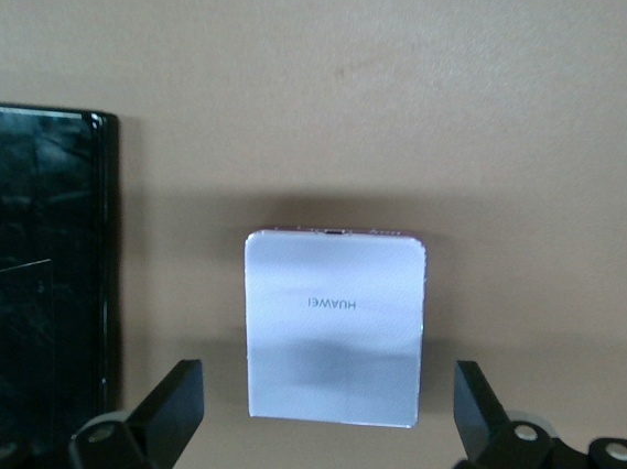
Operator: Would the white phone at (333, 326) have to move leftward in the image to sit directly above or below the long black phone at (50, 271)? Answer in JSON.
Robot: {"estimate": "yes"}
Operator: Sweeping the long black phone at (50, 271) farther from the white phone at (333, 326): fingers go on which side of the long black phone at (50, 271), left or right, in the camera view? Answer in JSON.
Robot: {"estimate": "right"}
